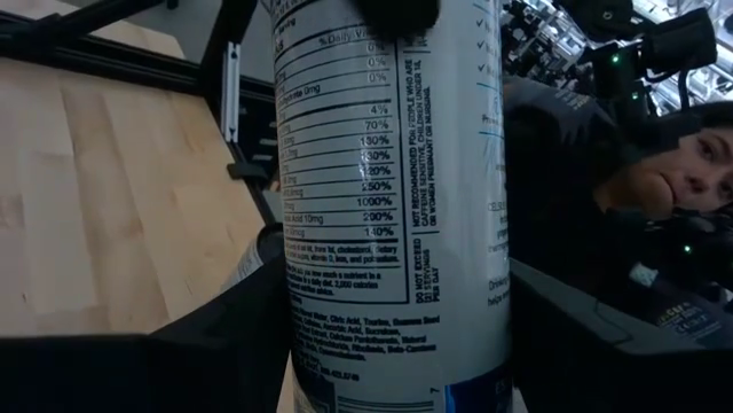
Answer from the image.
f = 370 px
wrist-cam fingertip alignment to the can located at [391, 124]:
6 mm left, then 46 mm up
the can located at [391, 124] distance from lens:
71 mm
